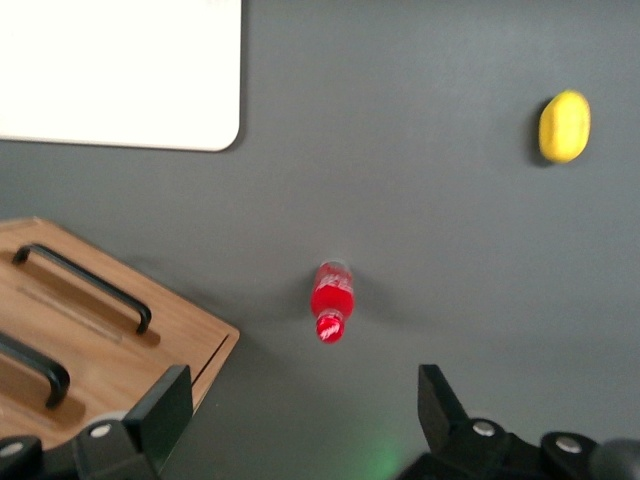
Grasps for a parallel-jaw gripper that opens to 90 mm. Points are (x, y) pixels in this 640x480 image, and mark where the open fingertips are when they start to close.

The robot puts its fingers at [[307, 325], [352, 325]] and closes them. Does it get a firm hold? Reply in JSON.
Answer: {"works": true}

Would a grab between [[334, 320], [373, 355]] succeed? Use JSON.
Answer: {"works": false, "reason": "finger_hits_object"}

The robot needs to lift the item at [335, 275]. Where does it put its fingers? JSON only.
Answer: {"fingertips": [[301, 302], [357, 340]]}

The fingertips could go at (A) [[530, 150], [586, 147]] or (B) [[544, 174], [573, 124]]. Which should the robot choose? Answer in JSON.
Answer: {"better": "A", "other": "finger_hits_object"}

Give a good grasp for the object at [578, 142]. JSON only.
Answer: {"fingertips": [[526, 147], [590, 142]]}

